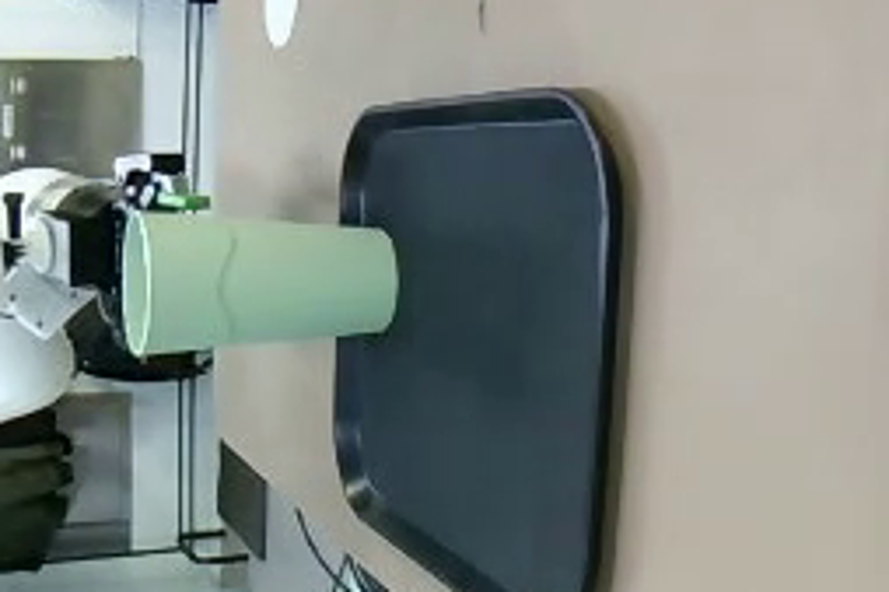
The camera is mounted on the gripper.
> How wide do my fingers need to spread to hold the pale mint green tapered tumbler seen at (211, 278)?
0.070 meters
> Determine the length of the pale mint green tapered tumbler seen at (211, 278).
0.165 meters
